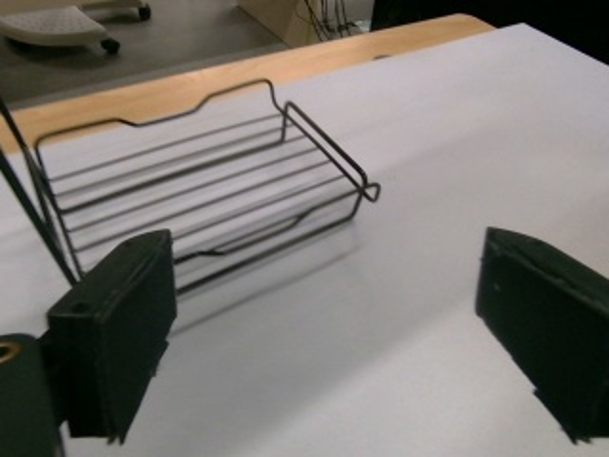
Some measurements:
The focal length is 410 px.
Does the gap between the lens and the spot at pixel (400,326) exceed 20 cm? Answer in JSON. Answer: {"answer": true}
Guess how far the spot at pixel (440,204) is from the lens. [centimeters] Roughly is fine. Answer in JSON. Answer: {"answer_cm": 35}
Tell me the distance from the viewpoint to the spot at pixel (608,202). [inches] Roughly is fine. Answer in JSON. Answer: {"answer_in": 15}
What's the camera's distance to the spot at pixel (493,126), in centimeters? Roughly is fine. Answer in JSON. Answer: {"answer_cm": 45}
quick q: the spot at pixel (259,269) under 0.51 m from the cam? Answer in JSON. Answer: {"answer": true}
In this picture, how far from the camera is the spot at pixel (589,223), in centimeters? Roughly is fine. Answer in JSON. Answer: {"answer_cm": 36}
